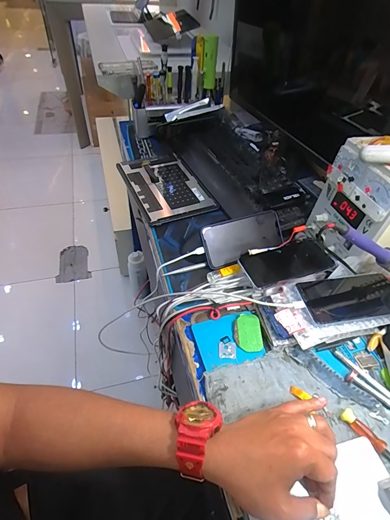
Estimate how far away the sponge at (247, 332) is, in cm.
46.2
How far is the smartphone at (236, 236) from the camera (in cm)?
56.4
